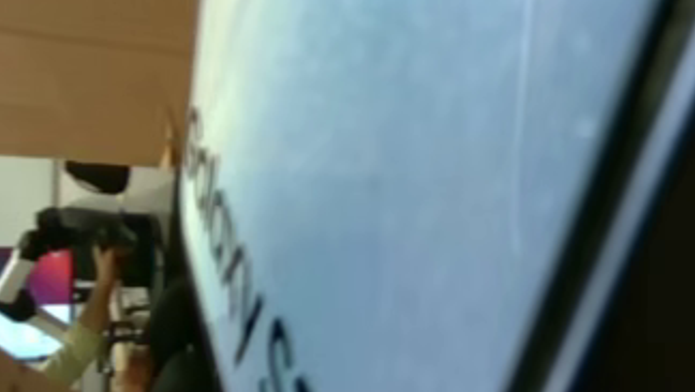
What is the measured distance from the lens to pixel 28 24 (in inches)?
31.47

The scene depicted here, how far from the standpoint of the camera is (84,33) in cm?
82.1

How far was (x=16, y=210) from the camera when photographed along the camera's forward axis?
3359 mm

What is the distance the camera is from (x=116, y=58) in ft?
2.753

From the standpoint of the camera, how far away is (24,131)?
2.720 feet

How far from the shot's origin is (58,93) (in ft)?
2.723

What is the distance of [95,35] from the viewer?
82.5 centimetres

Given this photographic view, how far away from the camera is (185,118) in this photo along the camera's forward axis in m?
0.886
